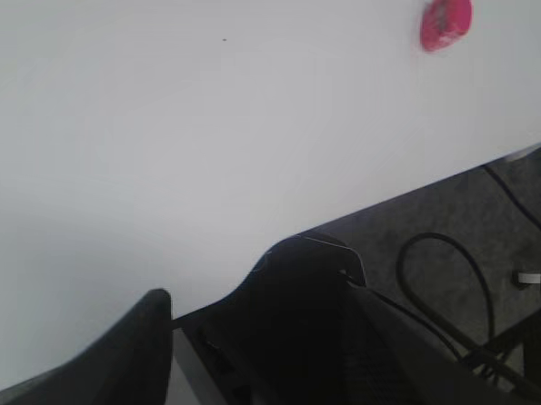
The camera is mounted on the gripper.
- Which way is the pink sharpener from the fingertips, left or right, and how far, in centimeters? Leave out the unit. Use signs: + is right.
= 14
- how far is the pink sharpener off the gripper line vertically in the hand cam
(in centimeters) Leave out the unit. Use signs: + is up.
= 8
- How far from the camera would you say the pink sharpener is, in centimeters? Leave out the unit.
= 33
